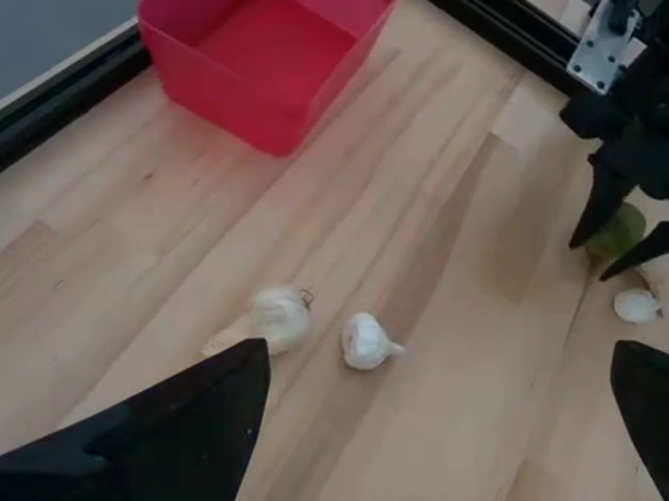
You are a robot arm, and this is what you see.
Sorting the garlic bulb at (367,347) and the green fruit at (620,235) by pixel row counted from the top, smallest first, which ends up first in the list: the green fruit at (620,235) or the garlic bulb at (367,347)?
=> the green fruit
Which way in the image should the green fruit at (620,235) be dragged so it ends up nearer the garlic bulb at (367,347), left or right?
=> left
